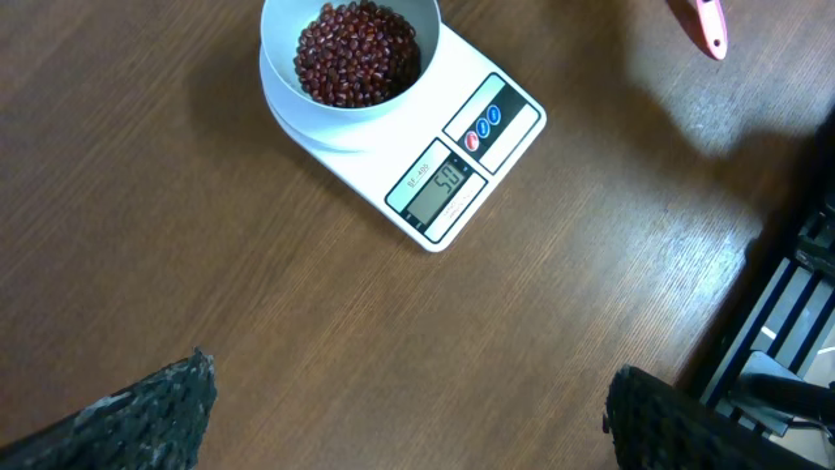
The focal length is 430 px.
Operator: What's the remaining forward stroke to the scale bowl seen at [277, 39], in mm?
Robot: 252
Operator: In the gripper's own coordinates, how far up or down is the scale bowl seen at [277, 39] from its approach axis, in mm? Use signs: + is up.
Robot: 66
